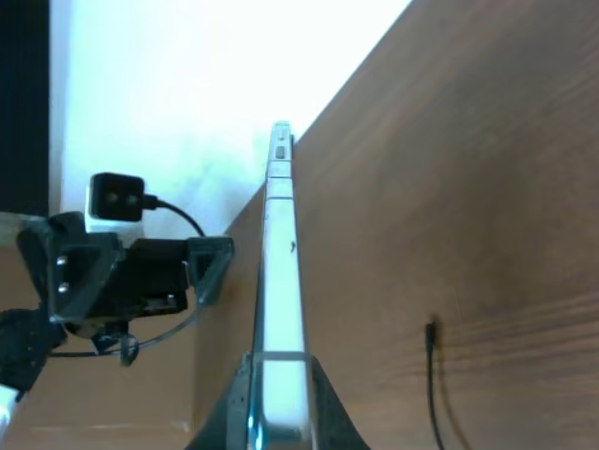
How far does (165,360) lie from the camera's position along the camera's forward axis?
1003 mm

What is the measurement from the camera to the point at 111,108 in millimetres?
632

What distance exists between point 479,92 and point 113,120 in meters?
0.54

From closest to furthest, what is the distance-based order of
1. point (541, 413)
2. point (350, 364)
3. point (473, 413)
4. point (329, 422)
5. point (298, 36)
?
point (329, 422) → point (541, 413) → point (473, 413) → point (350, 364) → point (298, 36)

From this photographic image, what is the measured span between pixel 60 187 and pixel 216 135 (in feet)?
1.20

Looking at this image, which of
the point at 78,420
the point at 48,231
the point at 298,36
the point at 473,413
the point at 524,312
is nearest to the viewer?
the point at 524,312

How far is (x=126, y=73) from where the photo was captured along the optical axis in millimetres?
574

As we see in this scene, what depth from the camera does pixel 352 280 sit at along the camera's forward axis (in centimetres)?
50.7

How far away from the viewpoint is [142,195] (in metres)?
0.39

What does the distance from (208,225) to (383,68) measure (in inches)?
23.69

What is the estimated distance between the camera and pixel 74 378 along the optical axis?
0.90 meters

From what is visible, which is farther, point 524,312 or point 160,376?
point 160,376

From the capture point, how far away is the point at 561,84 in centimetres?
31.4

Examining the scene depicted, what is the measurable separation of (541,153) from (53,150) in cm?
74.0

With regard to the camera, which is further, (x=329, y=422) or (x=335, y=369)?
(x=335, y=369)

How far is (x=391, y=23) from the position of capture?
52.8 cm

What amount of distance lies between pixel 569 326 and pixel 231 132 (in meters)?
0.56

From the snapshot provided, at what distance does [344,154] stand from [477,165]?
0.23 meters

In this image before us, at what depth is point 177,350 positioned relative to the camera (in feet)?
3.37

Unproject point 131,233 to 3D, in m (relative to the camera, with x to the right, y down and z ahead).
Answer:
(-0.156, 0.008, 0.377)

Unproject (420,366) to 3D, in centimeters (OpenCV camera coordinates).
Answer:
(11.3, 13.2, 38.7)

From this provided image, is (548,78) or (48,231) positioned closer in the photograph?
(548,78)

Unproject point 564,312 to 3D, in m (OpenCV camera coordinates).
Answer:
(0.181, 0.060, 0.285)
